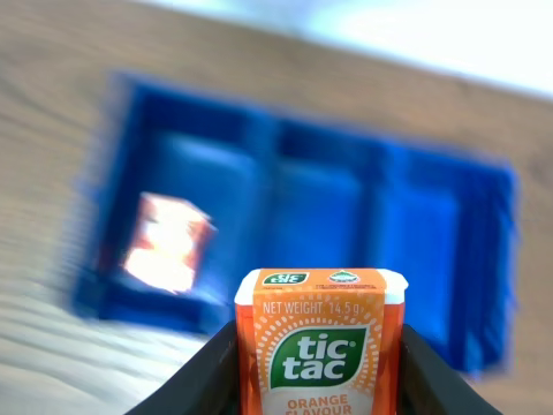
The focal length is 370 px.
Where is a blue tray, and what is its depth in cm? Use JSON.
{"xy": [324, 197], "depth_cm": 34.1}
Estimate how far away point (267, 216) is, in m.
0.328
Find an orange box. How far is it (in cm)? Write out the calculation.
Location: (318, 316)
Endpoints: (239, 341), (399, 341)
Span in the image = 399 - 239 = 160 px
Physical span ≈ 3.1 cm
Depth = focal length × physical span / span in the image = 370 × 3.1 / 160 = 7.2 cm
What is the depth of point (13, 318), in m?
0.282
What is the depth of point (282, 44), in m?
0.370
